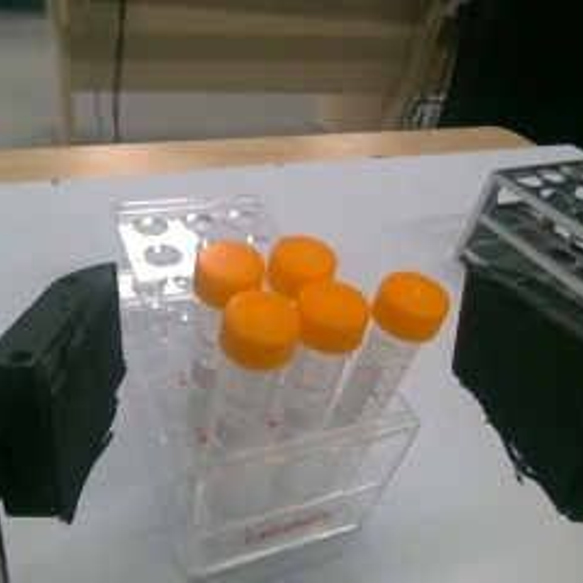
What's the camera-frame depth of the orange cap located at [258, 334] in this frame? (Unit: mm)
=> Roughly 135 millimetres from the viewpoint.
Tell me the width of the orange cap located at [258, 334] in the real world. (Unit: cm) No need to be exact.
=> Something like 2 centimetres.
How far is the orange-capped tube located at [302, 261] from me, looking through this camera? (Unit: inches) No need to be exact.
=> Roughly 6 inches.
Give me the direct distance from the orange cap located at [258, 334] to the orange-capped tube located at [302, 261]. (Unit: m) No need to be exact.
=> I'd say 0.04 metres.
